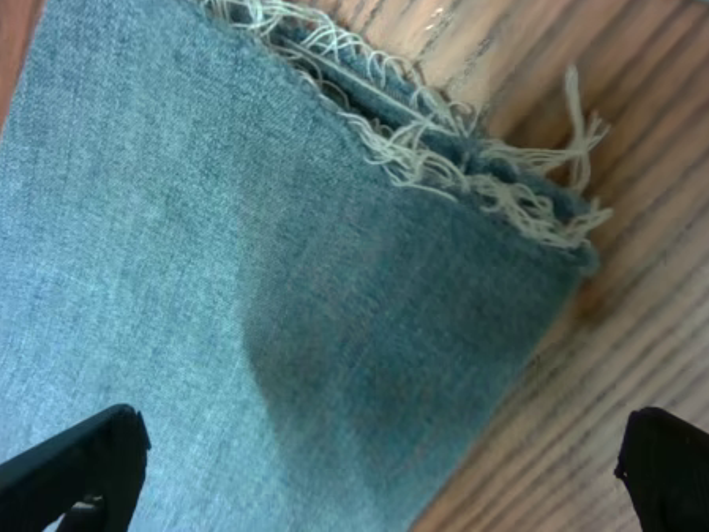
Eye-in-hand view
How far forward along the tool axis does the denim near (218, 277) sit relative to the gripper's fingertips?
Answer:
About 4.8 centimeters
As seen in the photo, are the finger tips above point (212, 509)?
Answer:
Yes
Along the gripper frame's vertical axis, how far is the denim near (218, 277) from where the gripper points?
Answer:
Up: 0.7 centimeters
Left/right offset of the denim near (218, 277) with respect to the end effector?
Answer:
Left: 4.4 centimeters
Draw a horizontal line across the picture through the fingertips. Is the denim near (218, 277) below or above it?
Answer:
Above
